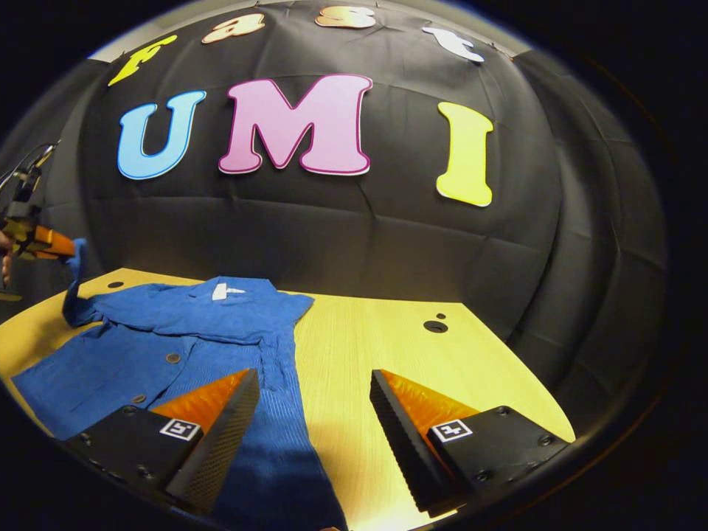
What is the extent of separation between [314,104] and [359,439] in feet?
2.154

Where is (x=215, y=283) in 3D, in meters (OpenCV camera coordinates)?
(-0.338, 0.050, 0.507)

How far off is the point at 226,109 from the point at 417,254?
0.628 meters

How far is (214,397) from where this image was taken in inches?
3.36

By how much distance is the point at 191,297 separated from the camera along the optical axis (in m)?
0.435

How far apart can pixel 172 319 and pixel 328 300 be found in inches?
13.65

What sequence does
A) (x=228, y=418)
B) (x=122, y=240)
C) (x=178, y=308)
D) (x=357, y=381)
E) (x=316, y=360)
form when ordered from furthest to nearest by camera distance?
(x=122, y=240) > (x=178, y=308) > (x=316, y=360) > (x=357, y=381) > (x=228, y=418)

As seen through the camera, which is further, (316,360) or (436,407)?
(316,360)

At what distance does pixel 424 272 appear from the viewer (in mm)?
589

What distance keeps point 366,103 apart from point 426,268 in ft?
1.563

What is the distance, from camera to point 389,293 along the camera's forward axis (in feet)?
1.993

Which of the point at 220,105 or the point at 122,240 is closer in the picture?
the point at 220,105

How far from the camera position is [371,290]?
0.601 metres

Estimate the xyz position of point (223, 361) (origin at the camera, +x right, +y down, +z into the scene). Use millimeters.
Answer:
(-172, 148, 258)

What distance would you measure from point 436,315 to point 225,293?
493 mm

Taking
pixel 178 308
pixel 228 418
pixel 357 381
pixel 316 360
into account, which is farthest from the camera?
pixel 178 308

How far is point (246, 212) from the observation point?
49.7cm

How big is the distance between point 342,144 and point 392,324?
44.1cm

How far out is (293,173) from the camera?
47.0 cm

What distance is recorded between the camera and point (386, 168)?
48.0cm

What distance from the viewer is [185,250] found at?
1.709ft

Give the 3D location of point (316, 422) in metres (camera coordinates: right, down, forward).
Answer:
(-0.032, 0.188, 0.196)

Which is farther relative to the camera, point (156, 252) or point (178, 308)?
point (156, 252)
